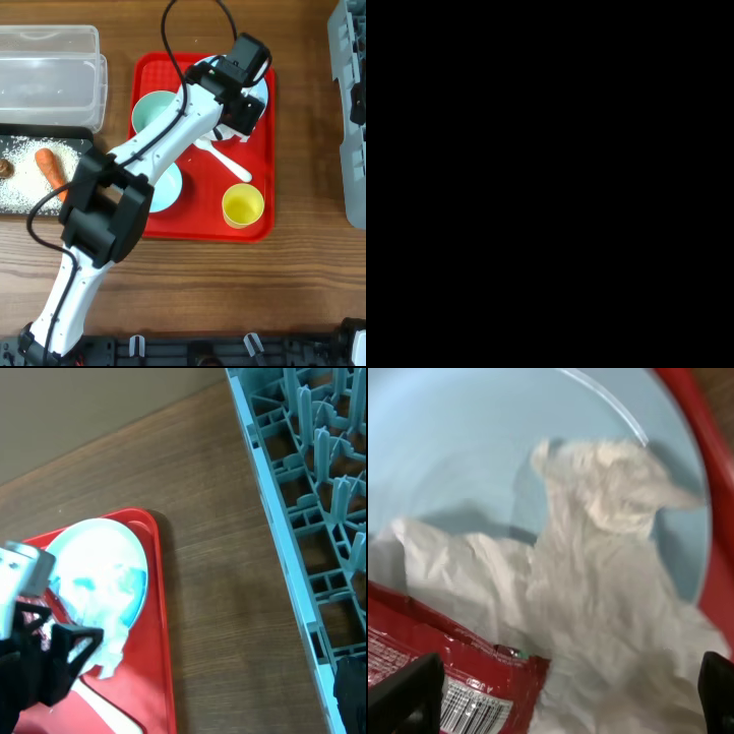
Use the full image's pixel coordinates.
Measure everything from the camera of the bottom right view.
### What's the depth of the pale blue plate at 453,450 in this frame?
15.3 centimeters from the camera.

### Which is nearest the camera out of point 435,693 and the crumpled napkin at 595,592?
That would be point 435,693.

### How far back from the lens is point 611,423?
The camera is 14.1 centimeters from point 611,423.

